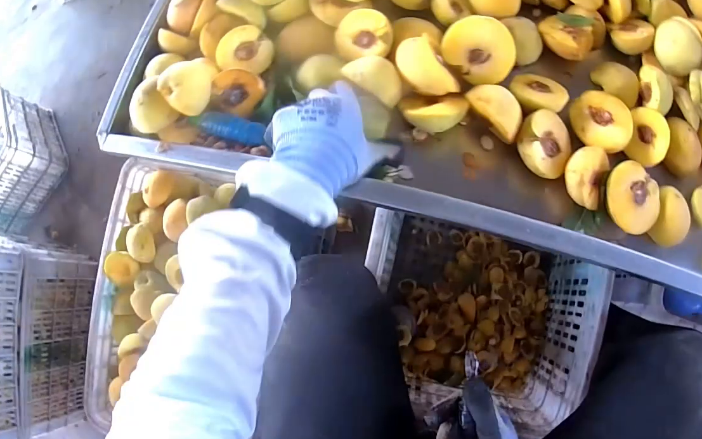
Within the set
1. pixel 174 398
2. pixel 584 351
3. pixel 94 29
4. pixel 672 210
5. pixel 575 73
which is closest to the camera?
pixel 174 398

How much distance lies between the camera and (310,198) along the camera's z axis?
0.919ft

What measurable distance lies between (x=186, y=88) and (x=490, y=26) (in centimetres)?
31.3

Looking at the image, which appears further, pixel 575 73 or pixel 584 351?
pixel 584 351

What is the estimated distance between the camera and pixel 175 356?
236 mm

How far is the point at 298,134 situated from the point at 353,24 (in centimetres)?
18.0

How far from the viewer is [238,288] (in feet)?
0.870

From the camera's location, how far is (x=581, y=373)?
44.4cm

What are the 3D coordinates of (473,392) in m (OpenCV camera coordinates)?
(0.119, 0.162, 0.332)

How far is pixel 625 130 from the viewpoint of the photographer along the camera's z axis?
333 millimetres

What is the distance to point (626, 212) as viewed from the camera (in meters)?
0.322

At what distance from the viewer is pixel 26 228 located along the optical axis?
0.962 metres

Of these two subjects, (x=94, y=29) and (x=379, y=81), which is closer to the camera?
(x=379, y=81)

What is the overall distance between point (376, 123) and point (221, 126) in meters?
0.165

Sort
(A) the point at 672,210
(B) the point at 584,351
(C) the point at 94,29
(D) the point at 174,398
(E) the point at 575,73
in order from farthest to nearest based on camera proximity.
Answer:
(C) the point at 94,29, (B) the point at 584,351, (E) the point at 575,73, (A) the point at 672,210, (D) the point at 174,398

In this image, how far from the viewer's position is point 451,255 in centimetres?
74.4

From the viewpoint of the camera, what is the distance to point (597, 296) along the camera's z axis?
463 mm

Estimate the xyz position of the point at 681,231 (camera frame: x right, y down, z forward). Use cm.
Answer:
(37.6, 0.3, 32.2)

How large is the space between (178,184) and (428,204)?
0.454m

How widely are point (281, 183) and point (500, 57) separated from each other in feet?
0.828

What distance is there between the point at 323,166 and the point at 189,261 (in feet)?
0.414

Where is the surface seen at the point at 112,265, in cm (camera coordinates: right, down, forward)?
(-42.1, 7.5, 59.3)

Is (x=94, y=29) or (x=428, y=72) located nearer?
(x=428, y=72)
